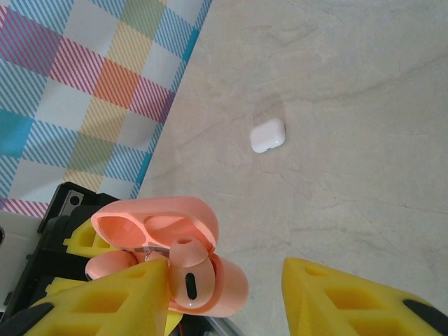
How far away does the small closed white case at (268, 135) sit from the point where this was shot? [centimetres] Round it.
about 42 cm
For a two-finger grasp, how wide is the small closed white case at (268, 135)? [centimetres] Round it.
about 6 cm
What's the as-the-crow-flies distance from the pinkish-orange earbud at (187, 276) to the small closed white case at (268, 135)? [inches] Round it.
about 14 in
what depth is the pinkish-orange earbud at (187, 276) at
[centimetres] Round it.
about 9 cm
